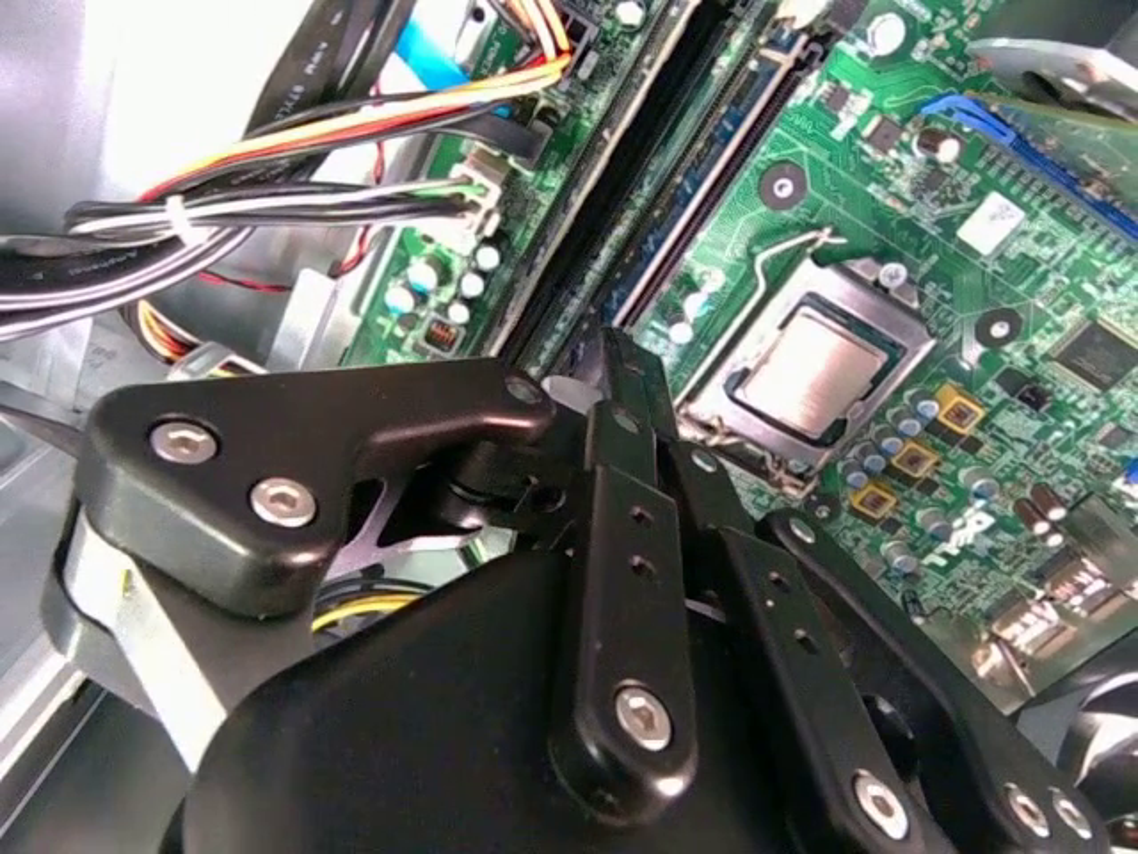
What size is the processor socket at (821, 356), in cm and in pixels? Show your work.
True span ≈ 6.3 cm
Edges: (731, 454), (881, 292)
Apparent span = √((881 - 731)² + (454 - 292)²) = 221 px
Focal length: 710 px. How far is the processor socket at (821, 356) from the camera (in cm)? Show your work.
Distance = focal length × true span / apparent span = 710 × 6.3 / 221 = 20.2 cm
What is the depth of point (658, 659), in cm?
7.3
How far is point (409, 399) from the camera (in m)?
0.102
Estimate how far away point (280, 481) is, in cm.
7.7
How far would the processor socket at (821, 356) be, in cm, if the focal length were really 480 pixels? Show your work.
Distance = focal length × true span / apparent span = 480 × 6.3 / 221 = 13.7 cm
